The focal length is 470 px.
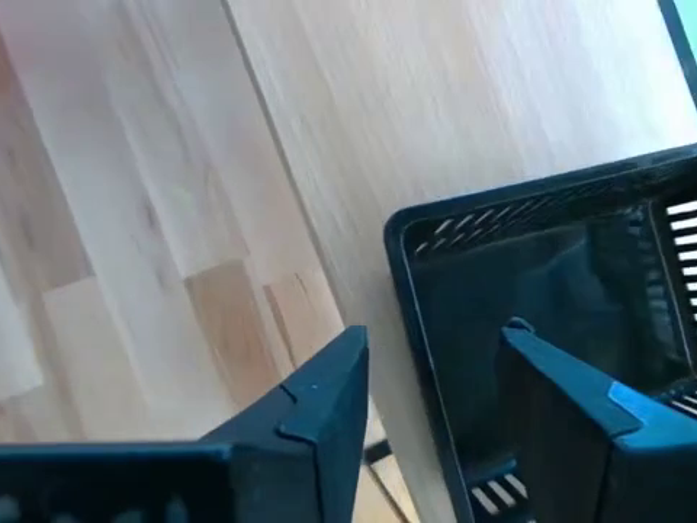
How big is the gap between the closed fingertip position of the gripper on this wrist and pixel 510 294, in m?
0.106

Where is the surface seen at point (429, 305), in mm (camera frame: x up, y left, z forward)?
(-18, -34, 194)

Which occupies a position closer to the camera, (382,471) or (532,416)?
(532,416)

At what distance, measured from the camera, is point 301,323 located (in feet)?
1.049

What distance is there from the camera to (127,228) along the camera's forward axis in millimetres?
302

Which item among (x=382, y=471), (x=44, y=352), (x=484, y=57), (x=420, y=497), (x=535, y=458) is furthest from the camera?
(x=382, y=471)

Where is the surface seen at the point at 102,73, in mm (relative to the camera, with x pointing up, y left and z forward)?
(118, 154, 308)

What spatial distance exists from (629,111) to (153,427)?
317 mm

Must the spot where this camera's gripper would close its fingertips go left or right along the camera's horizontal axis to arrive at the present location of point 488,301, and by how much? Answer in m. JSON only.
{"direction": "right", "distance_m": 0.041}

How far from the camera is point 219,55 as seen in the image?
0.324m

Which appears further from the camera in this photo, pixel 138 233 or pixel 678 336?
pixel 138 233

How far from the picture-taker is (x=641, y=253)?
0.211 meters

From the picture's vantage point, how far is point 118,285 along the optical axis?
299 mm

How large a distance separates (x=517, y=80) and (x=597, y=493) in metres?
0.184

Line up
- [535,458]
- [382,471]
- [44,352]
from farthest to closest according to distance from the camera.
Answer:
[382,471], [44,352], [535,458]

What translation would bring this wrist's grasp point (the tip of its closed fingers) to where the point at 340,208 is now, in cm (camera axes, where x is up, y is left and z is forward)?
(3.9, 2.3, 6.9)

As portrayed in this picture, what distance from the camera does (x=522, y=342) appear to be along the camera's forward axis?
92 mm

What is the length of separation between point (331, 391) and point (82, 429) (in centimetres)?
27.5

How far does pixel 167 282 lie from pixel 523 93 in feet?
0.765

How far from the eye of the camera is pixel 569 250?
0.206 meters

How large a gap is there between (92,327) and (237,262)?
0.092m

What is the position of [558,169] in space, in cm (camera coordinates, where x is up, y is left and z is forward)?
(4.1, -9.3, 20.2)

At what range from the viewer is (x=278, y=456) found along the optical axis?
0.044 metres

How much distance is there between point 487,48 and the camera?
0.200 metres

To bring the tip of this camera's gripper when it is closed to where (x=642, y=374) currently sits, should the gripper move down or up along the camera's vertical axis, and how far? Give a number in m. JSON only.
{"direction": "down", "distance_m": 0.034}

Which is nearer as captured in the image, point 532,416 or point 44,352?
point 532,416

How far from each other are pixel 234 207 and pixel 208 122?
0.058 meters
